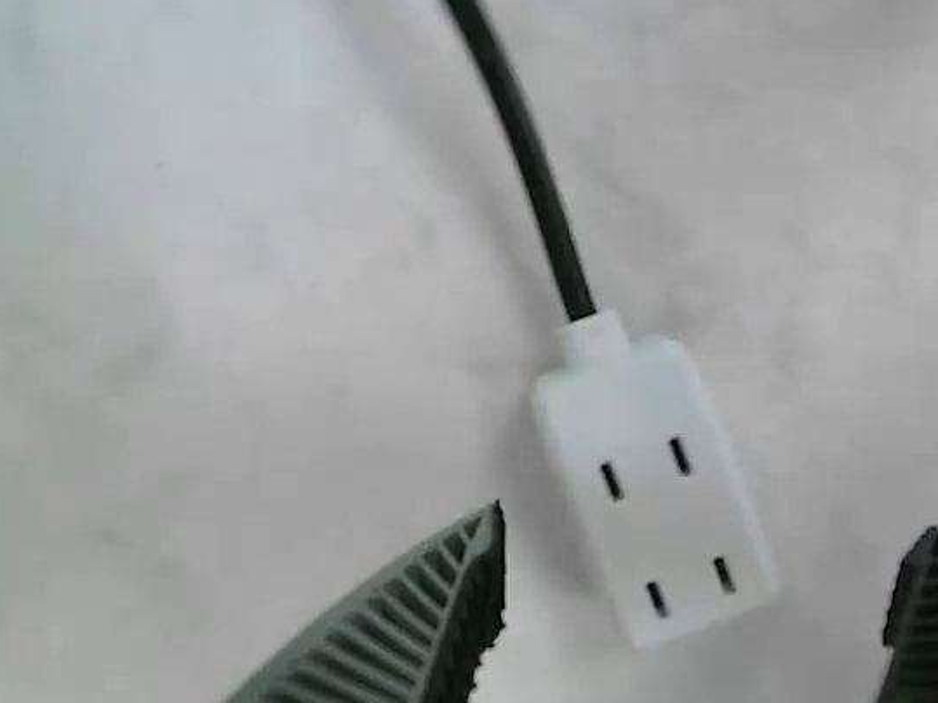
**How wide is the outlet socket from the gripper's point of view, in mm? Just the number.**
29

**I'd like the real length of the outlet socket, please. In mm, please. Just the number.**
59

